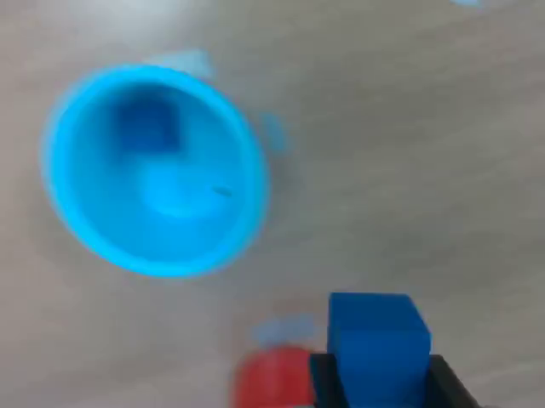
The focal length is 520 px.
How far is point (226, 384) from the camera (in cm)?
36.4
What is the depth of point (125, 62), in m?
0.30
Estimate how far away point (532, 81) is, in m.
0.30
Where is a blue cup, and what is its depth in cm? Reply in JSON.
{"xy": [156, 178], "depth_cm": 31.7}
